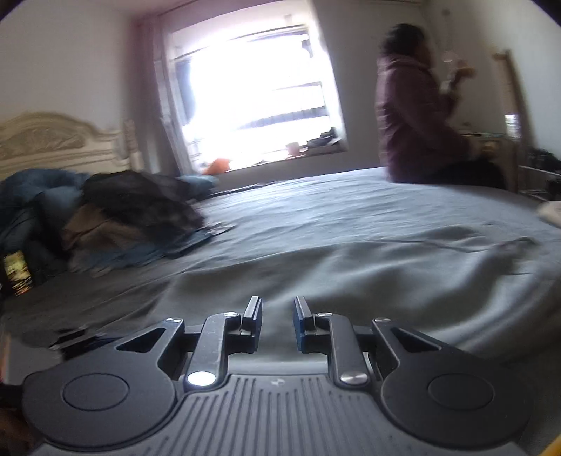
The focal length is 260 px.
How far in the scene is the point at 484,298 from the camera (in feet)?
0.599

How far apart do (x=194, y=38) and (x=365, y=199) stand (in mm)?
2915

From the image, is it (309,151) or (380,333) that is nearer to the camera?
(380,333)

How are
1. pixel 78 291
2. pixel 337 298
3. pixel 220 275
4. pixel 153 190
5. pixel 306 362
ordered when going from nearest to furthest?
1. pixel 306 362
2. pixel 337 298
3. pixel 220 275
4. pixel 78 291
5. pixel 153 190

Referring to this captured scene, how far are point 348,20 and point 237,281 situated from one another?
111.20 inches

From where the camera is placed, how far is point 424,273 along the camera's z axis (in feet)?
0.777

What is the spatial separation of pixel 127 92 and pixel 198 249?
2.277 metres

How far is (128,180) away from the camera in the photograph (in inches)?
29.26

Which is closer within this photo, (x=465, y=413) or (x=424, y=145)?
(x=465, y=413)

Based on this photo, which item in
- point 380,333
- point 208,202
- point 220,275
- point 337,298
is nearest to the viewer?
point 380,333

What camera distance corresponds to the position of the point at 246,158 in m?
2.945

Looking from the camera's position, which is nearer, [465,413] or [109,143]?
[465,413]

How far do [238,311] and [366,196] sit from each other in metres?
0.634

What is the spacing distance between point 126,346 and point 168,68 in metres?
2.914

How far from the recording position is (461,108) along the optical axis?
1810mm

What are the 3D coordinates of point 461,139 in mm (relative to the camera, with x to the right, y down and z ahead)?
(721, -403, 801)

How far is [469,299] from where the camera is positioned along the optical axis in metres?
0.190

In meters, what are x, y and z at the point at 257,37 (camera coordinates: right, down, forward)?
(-0.251, -2.338, 2.347)

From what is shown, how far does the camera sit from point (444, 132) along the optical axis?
81.5cm

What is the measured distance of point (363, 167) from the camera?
7.684 ft

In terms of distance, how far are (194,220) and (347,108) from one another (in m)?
2.054

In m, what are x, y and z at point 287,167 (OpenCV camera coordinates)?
(0.073, -0.701, 2.457)

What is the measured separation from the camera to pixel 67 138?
3.852ft
